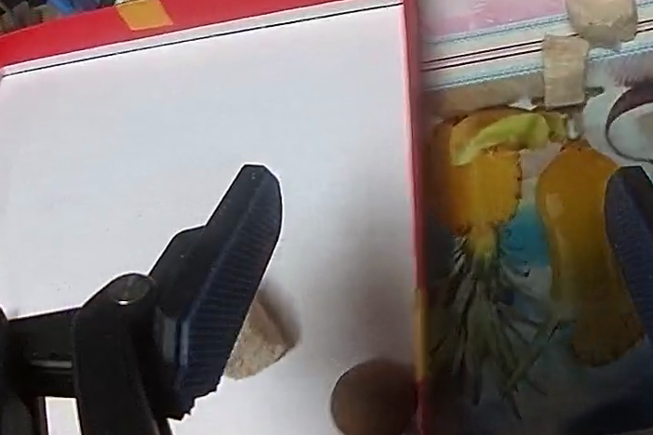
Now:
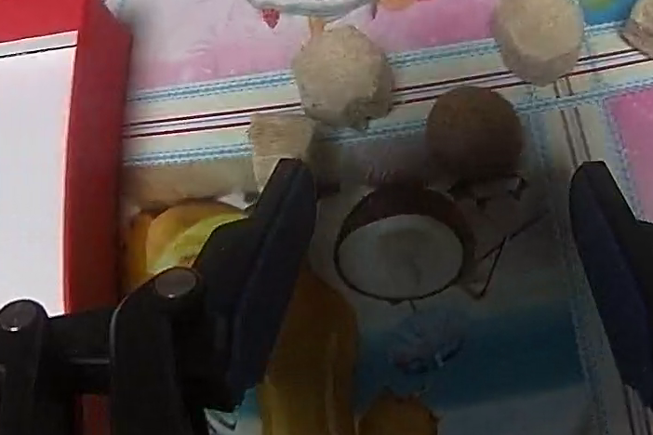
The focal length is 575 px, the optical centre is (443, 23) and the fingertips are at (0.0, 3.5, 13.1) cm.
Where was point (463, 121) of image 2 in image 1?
out of view
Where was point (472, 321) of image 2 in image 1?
out of view
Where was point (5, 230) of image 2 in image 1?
[321, 143]
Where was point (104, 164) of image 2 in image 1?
[417, 89]
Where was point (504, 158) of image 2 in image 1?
out of view
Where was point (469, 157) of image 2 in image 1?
out of view
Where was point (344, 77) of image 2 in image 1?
[611, 3]
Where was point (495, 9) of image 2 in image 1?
out of view
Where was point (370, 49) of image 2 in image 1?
out of view
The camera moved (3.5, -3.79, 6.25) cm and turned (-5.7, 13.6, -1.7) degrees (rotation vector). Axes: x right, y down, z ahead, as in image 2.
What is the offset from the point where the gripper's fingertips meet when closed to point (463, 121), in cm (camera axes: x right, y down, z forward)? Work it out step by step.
Match in image 1: out of view, so can't triangulate
Estimated depth ≈ 13.2 cm
Right of the camera = (x − centre x) × depth / focal length = (463 − 443) × 13.2 / 575 = 0.5 cm
Down from the camera = (y − centre y) × depth / focal length = (121 − 23) × 13.2 / 575 = 2.2 cm
From the fingertips = (right, down, depth) − fingertips = (0.5, 2.2, 13.2) − (0.0, 3.5, 13.1) = (0.5, -1.3, 0.1) cm
Between the fingers? maybe
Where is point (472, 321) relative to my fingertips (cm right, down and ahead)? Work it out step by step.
Match in image 1: out of view, so can't triangulate
Estimated depth ≈ 12.1 cm
Right of the camera ≈ 0.7 cm
Down from the camera ≈ 6.9 cm
From the fingertips = (right, down, depth) − fingertips = (0.7, 6.9, 12.1) − (0.0, 3.5, 13.1) = (0.7, 3.4, -1.0) cm
Between the fingers? no
